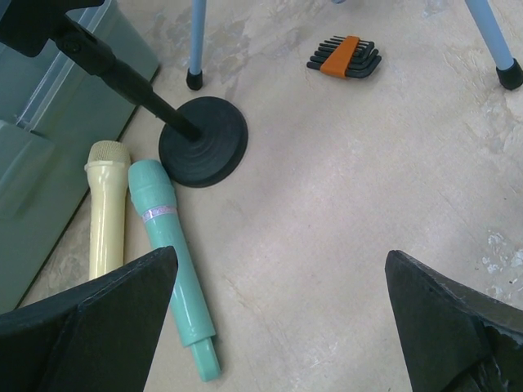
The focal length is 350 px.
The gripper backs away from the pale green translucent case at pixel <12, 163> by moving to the right.
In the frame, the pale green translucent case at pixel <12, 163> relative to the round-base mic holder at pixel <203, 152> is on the left.
